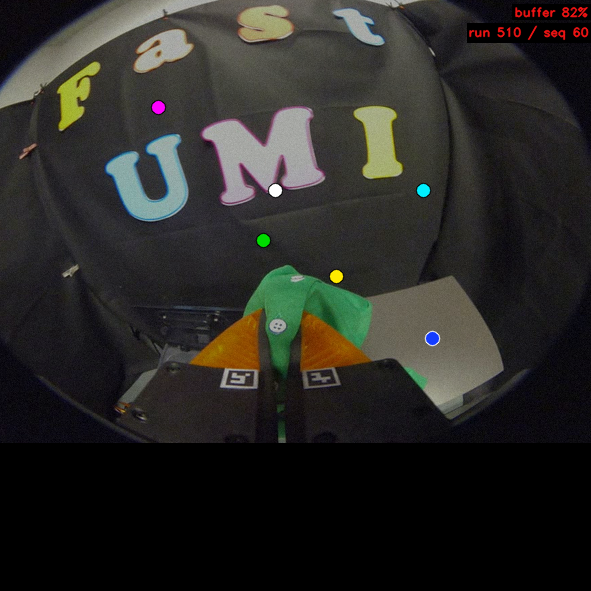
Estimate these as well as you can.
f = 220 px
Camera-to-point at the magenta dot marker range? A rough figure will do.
20 in
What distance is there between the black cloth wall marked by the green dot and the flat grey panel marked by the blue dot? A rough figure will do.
25 in
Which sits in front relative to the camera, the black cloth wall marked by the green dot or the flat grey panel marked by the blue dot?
the flat grey panel
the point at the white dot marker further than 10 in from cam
yes
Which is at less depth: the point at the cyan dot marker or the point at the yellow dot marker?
the point at the cyan dot marker
